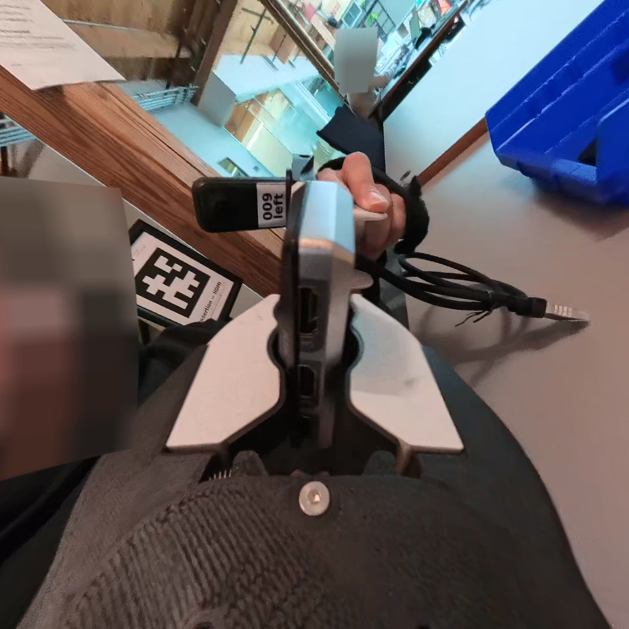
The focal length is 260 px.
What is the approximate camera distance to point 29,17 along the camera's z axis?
612 mm

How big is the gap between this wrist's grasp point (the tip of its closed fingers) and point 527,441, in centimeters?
20.7

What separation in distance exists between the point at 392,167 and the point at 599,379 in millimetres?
841

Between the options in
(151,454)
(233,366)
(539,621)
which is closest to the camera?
(539,621)

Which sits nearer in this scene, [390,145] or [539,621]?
[539,621]

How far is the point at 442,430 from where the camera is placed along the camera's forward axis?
0.07 m

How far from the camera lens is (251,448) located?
0.230ft

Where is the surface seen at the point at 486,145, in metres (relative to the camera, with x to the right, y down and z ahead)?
(0.338, -0.332, 0.519)

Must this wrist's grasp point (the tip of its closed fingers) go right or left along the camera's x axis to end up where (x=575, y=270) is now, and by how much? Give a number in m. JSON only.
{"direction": "right", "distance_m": 0.249}

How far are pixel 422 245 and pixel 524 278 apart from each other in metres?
0.22

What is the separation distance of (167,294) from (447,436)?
2.397 feet

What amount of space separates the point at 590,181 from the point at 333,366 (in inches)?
12.39

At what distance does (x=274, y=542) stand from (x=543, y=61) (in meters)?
0.53

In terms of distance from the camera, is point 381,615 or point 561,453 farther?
point 561,453

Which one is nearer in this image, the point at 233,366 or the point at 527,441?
the point at 233,366

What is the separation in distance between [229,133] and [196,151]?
127.1 centimetres

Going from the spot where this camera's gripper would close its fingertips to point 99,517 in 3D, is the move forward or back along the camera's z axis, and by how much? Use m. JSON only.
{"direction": "back", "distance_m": 0.094}

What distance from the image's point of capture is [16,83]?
0.58m

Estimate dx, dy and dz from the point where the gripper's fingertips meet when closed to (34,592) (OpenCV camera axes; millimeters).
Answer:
(-198, 205, 42)

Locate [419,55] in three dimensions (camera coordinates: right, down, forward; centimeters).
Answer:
(83.4, -205.5, 209.7)

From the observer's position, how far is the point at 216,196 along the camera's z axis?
223 millimetres

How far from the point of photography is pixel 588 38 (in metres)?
0.31

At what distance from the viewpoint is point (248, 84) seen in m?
4.79

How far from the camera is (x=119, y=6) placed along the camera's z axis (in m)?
2.88

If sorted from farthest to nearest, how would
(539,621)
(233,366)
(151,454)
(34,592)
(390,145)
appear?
1. (390,145)
2. (34,592)
3. (233,366)
4. (151,454)
5. (539,621)

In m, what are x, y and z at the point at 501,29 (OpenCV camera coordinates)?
(0.567, -0.865, 0.802)

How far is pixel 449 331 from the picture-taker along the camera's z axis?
32.5cm
